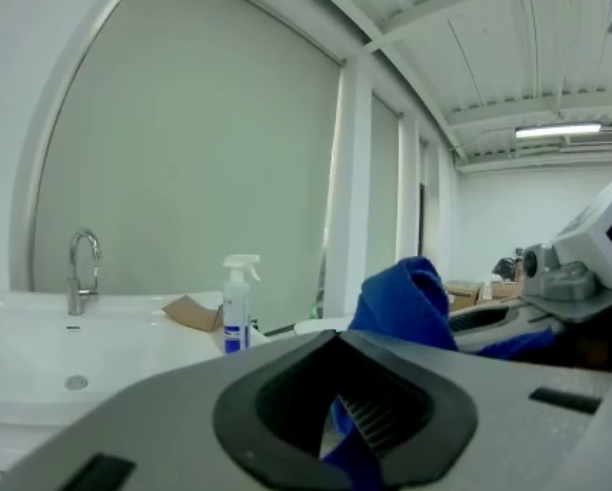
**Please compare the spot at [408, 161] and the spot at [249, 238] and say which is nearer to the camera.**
It's the spot at [249, 238].

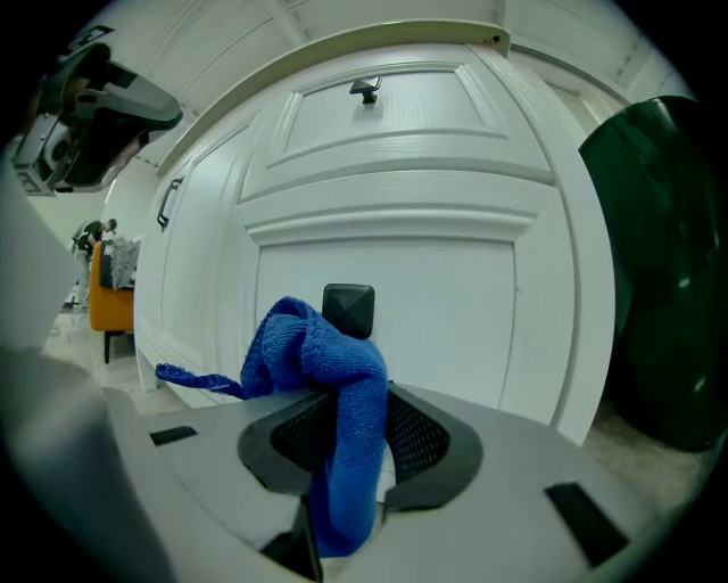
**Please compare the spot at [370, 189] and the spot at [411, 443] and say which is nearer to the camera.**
It's the spot at [411, 443].

